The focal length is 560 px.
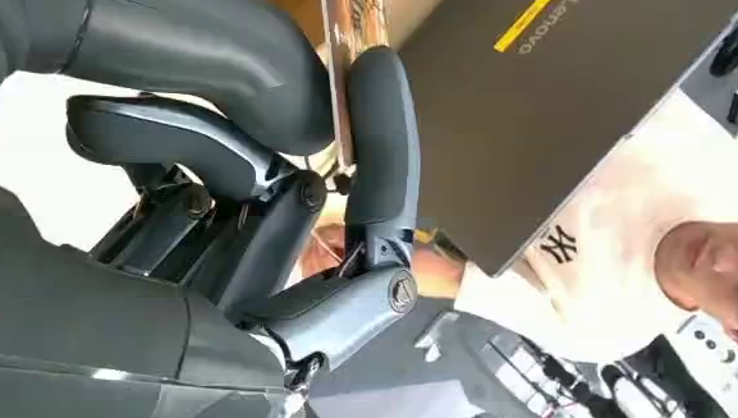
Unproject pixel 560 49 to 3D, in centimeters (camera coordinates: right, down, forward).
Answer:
(15.1, -12.6, 43.0)

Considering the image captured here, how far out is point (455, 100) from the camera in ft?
1.546

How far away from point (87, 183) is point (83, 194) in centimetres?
1.1

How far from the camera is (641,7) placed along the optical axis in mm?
402

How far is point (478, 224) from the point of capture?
40.3 cm

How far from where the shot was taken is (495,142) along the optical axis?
1.405 feet

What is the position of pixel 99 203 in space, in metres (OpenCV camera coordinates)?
(-0.218, -0.004, 0.441)

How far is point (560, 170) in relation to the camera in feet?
1.257

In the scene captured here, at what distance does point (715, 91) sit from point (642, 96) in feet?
9.314

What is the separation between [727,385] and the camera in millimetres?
1789

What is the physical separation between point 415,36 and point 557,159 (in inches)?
8.66

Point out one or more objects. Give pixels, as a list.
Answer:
- card (337, 10)

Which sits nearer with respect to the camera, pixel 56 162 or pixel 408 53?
pixel 56 162

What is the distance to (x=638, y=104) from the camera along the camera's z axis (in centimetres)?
37.0

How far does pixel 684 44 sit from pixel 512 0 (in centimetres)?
16.2

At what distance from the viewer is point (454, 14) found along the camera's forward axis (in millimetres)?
520
